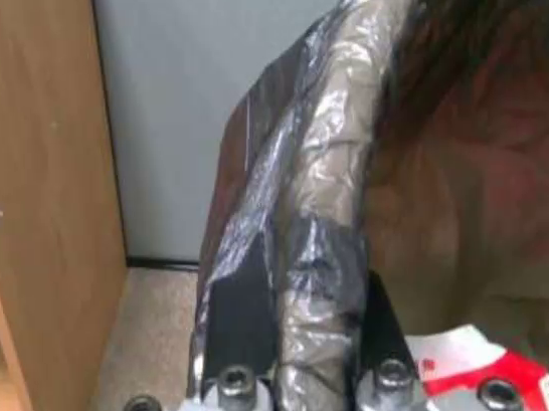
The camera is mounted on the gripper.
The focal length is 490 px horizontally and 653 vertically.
Which one is farther, camera-wise: pixel column 25, row 70 or pixel column 205, row 85?
(A) pixel column 205, row 85
(B) pixel column 25, row 70

A

Can you tell how far pixel column 86, row 64 is from the camera?
(A) 61.0 centimeters
(B) 34.9 centimeters

A

Give me the range from the camera to pixel column 74, row 274.
(A) 57.6 centimeters
(B) 124.2 centimeters

A

Give the depth of pixel column 164, row 156 relative to the camera.
(A) 38.3 centimeters
(B) 74.3 centimeters

B

does pixel column 192, row 175 exceed 100 centimeters in distance from the camera
(A) No
(B) Yes

A

how far pixel column 164, row 156 from pixel column 86, row 64
(A) 25.7 centimeters
(B) 16.8 centimeters
(C) 10.9 centimeters
(D) 7.1 centimeters

B

Find the depth of pixel column 16, row 33.
(A) 44.4 centimeters
(B) 71.3 centimeters

A

What distance separates pixel column 25, row 70 from pixel column 205, row 85?
(A) 27.2 centimeters
(B) 15.0 centimeters

A

